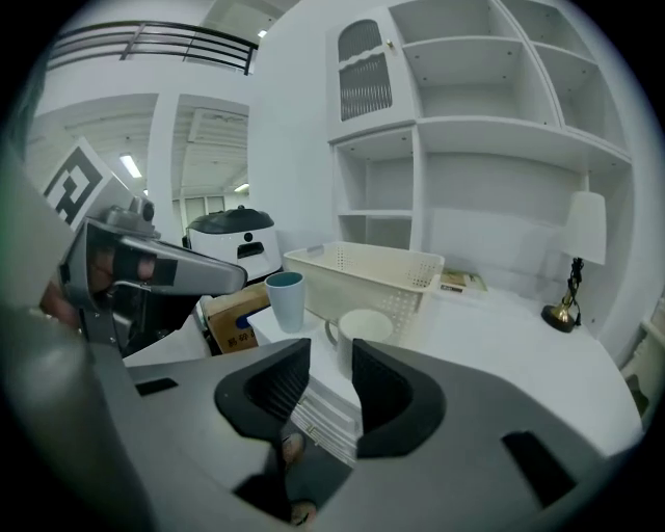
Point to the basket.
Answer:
(364, 271)

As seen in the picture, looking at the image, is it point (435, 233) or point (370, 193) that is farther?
point (370, 193)

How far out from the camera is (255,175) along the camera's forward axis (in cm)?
132.5

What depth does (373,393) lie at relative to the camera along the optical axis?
79 mm

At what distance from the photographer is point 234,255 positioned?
0.77m

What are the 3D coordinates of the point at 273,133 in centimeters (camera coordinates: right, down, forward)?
(-48.3, -107.3, 101.7)

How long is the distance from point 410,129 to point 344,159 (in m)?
0.26

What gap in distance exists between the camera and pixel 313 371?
23.2cm

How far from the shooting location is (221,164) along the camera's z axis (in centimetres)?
302.2

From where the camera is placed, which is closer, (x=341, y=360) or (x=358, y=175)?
(x=341, y=360)

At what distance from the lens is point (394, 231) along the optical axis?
2.180 feet

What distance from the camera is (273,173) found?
3.694ft

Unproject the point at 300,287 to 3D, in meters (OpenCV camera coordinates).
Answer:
(-0.062, 0.044, 0.295)

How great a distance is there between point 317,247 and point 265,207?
3.599ft

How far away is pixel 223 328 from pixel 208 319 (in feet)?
0.26

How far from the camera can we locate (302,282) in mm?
299

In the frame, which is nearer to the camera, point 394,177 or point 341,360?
point 341,360

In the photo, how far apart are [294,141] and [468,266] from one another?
1.23m

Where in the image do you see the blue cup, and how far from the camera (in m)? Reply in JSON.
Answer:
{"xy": [285, 297], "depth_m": 0.282}

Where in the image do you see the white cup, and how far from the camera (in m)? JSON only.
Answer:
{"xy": [364, 330], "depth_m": 0.203}
